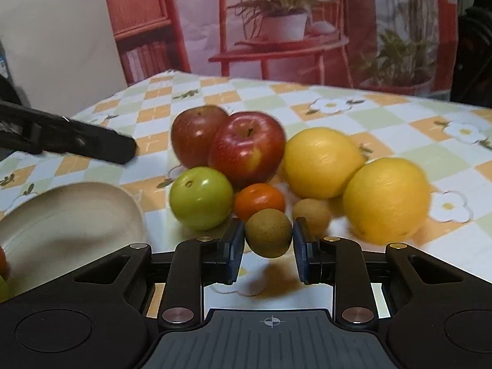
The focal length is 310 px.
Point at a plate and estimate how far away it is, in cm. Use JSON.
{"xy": [63, 229], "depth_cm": 21.8}
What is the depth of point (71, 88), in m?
1.067
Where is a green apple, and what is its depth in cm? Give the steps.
Location: (201, 194)
Edge pixels: (176, 217), (227, 179)
Span in pixels = sqrt((227 - 176)**2 + (217 - 179)**2) = 64 px
Actual span ~ 4.5 cm
Distance from the camera = focal length * actual span / span in pixels = 310 * 4.5 / 64 = 21.8 cm
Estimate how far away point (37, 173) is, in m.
0.333
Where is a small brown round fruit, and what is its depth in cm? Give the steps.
Location: (267, 230)
Edge pixels: (268, 208), (268, 257)
Span in pixels = 257 - 208 = 49 px
Actual span ~ 2.4 cm
Distance from the camera = focal length * actual span / span in pixels = 310 * 2.4 / 49 = 15.2 cm
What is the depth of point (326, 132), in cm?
22.0
